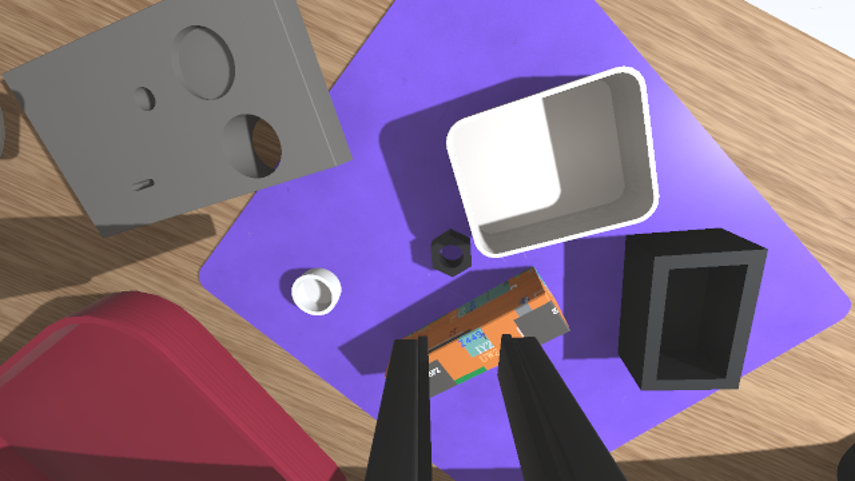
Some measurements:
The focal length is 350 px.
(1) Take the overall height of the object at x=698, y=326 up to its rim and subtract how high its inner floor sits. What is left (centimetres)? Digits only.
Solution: 2.8
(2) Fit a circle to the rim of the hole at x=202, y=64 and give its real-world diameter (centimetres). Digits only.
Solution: 3.6
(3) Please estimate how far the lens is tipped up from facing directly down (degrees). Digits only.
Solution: 21
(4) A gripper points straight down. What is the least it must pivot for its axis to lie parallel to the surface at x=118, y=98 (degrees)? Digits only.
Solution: 90
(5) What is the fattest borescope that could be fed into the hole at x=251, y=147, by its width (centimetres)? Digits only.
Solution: 3.5
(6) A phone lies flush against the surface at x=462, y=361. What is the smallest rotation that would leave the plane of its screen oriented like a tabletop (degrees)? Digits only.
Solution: 0
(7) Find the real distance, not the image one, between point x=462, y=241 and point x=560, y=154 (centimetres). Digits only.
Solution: 7.8
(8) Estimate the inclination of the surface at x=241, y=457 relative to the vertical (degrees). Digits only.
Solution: 90
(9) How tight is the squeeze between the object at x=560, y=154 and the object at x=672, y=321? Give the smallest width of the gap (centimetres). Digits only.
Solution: 2.3
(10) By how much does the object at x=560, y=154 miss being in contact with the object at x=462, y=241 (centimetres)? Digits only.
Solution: 0.7
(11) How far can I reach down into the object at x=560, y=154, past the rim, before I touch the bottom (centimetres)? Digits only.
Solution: 3.5
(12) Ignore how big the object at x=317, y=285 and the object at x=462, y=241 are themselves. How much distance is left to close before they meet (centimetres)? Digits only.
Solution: 7.1
